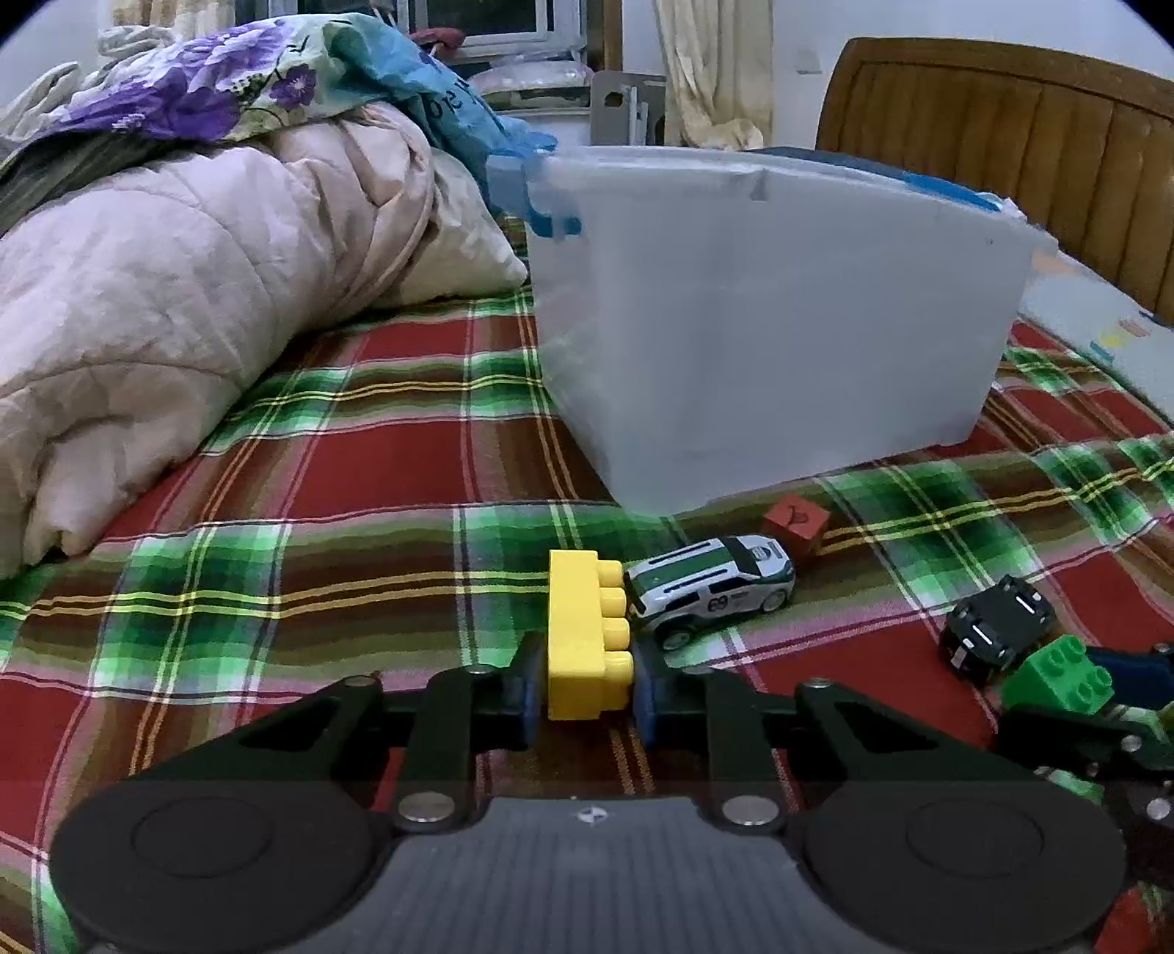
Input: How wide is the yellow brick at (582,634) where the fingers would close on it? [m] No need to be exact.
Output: I'd estimate 0.02 metres.
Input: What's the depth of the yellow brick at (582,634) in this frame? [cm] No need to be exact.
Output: Roughly 14 centimetres.
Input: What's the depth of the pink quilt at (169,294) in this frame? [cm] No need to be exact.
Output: I'd say 22 centimetres.
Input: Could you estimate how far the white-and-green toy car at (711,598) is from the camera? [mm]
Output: Depth: 170 millimetres.
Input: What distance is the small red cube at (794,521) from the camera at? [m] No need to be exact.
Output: Approximately 0.19 metres.
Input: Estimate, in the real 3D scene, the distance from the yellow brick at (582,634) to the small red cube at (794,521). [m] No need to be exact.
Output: 0.10 metres or so.
